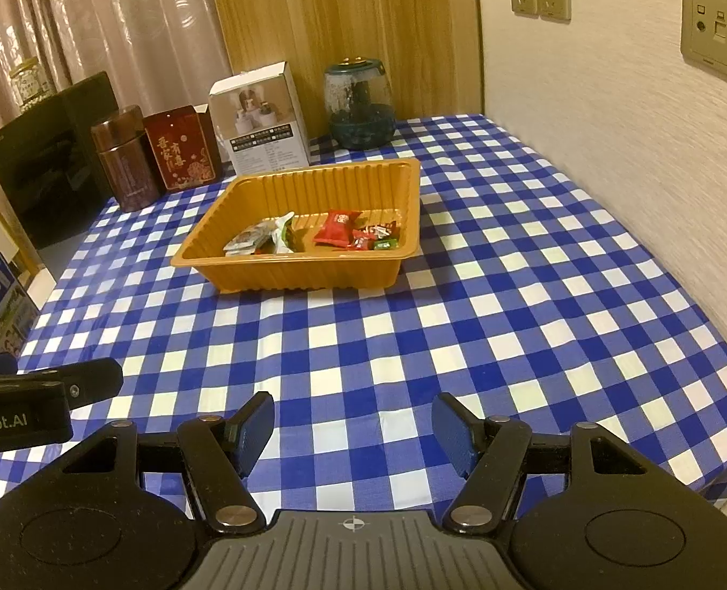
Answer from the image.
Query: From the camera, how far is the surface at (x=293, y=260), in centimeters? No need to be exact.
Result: approx. 38 centimeters
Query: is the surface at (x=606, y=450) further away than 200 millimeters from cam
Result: nope
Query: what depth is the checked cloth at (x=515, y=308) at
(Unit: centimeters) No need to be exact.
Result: approx. 38 centimeters
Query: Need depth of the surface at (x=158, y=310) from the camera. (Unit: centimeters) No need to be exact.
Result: approx. 46 centimeters
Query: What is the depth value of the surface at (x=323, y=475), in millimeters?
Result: approx. 280 millimeters
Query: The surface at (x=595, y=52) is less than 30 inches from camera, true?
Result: yep
